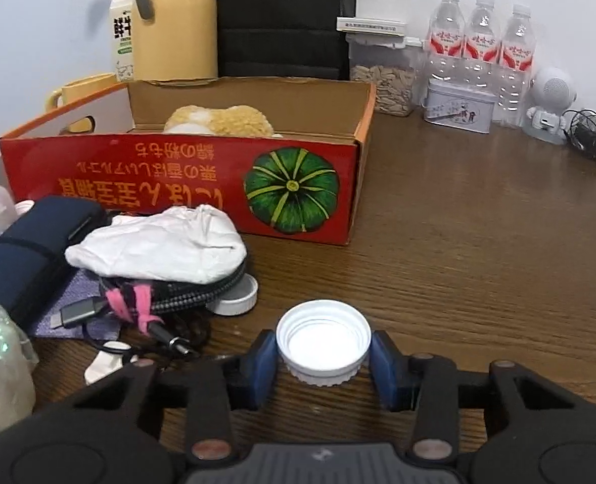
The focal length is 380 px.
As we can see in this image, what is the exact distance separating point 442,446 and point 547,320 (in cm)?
17.8

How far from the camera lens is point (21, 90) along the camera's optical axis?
36.92 inches

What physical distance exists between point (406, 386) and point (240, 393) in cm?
4.4

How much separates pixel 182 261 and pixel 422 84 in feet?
1.770

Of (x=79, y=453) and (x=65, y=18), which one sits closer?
(x=79, y=453)

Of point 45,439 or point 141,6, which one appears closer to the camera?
point 45,439

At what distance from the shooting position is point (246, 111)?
33.0 centimetres

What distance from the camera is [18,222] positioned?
21.0 cm

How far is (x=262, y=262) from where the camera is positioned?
0.230 meters

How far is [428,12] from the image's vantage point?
54.5 cm

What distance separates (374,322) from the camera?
0.188 m

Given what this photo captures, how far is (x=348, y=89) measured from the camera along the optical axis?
0.392 meters

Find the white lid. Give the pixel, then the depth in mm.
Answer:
(323, 340), 139 mm

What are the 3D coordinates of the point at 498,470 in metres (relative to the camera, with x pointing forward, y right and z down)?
(0.045, 0.031, 0.036)

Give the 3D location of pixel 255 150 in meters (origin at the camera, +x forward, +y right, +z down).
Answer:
(0.216, -0.025, -0.054)

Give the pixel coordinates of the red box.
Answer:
[182, 179]

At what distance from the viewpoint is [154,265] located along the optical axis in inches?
6.75

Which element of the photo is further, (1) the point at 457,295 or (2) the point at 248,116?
(2) the point at 248,116

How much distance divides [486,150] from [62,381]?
497 millimetres

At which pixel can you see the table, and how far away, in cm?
[499, 239], 25.7 cm
